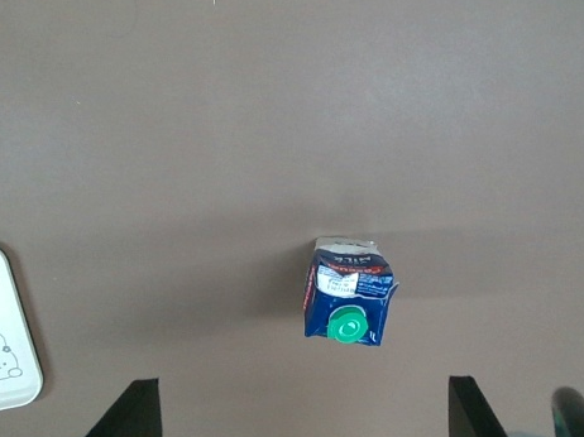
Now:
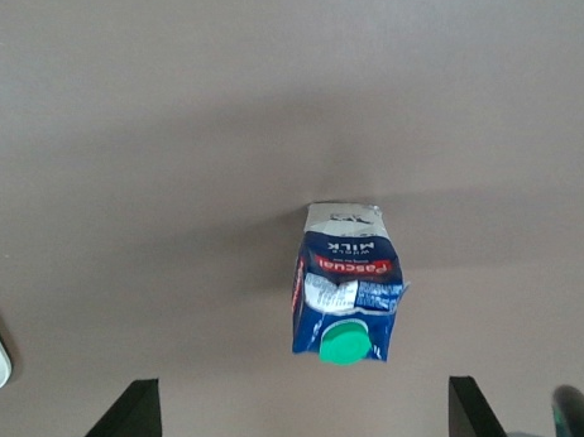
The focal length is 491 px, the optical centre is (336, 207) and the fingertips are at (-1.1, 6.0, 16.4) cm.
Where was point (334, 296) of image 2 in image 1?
[340, 283]
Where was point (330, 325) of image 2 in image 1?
[336, 309]
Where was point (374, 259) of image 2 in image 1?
[371, 266]
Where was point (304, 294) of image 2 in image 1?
[316, 284]
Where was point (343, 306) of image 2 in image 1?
[346, 292]
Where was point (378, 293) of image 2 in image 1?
[374, 282]
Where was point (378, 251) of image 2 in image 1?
[374, 262]
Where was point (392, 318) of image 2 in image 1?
[385, 305]
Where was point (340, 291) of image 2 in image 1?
[345, 279]
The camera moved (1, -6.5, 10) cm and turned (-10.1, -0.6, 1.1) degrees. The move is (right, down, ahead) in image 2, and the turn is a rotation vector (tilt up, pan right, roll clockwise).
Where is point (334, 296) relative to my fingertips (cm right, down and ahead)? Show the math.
In image 1: (340, 283)
Lens distortion: small
With the camera's turn undone = (340, 283) rotated by (10.1, 0.6, -1.1) degrees = (346, 196)
Disparity in y = 196 - 296 = -100 px
Pixels from centre = 196 - 207 = -11 px
Depth = (focal length * move down - pixels from centre * move ahead) / disparity = (491 * (-6.5) - (-11) * 10) / (-100) = (-3191.5 - (-110)) / (-100) = -3081.5 / (-100) = 30.8 cm
Right of the camera = (x - centre x) * depth / focal length = (334 - 336) * 30.8 / 491 = -0.1 cm
Down from the camera = (y - centre y) * depth / focal length = (296 - 207) * 30.8 / 491 = 5.6 cm
From the fingertips = (right, down, depth) - fingertips = (-0.1, 5.6, 30.8) - (-1.1, 6.0, 16.4) = (1.0, -0.4, 14.4) cm
Between the fingers? no
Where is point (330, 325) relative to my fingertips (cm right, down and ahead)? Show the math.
In image 1: (336, 309)
Lens distortion: small
With the camera's turn undone = (336, 309) rotated by (10.1, 0.6, -1.1) degrees = (342, 221)
Disparity in y = 221 - 325 = -104 px
Pixels from centre = 221 - 207 = 14 px
Depth = (focal length * move down - pixels from centre * move ahead) / disparity = (491 * (-6.5) - 14 * 10) / (-104) = (-3191.5 - 140) / (-104) = -3331.5 / (-104) = 32.0 cm
Right of the camera = (x - centre x) * depth / focal length = (330 - 336) * 32.0 / 491 = -0.4 cm
Down from the camera = (y - centre y) * depth / focal length = (325 - 207) * 32.0 / 491 = 7.7 cm
From the fingertips = (right, down, depth) - fingertips = (-0.4, 7.7, 32.0) - (-1.1, 6.0, 16.4) = (0.7, 1.7, 15.6) cm
Between the fingers? no
